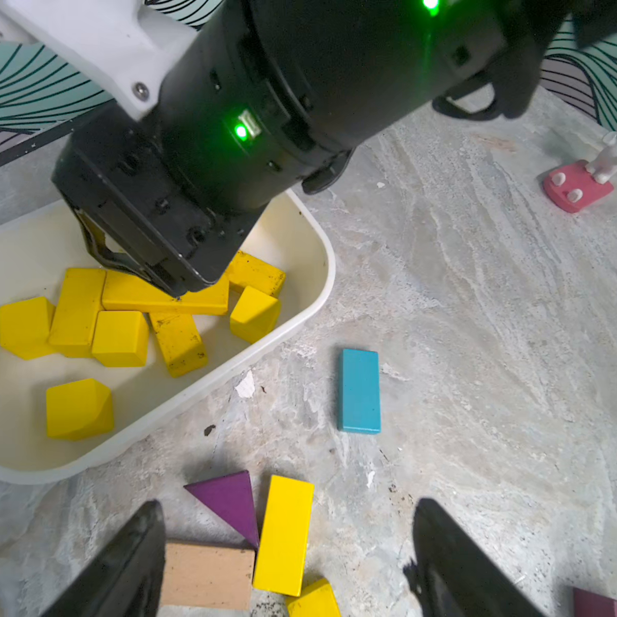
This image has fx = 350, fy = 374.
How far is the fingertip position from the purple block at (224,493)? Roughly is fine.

Around 14 centimeters, I'd say.

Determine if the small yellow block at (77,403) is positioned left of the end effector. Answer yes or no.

Yes.

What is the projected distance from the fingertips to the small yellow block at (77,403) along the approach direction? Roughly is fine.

Something like 11 centimeters.

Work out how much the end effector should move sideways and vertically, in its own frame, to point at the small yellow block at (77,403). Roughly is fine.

It's 14 centimeters left and 6 centimeters down in the gripper's frame.

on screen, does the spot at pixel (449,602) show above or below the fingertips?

In the picture, the spot at pixel (449,602) is below the fingertips.

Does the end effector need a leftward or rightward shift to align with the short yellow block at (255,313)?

Left.

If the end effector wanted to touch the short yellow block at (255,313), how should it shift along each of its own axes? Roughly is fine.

The hand-frame displacement from the fingertips to the short yellow block at (255,313) is 3 centimeters left, 3 centimeters down and 17 centimeters forward.

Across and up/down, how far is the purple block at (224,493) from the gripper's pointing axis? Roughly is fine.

The sideways and vertical offset from the gripper's axis to the purple block at (224,493) is 4 centimeters left and 10 centimeters down.

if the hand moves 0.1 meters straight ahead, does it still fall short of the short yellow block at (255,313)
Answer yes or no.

Yes.

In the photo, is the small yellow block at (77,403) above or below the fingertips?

The small yellow block at (77,403) appears above the fingertips in the photo.

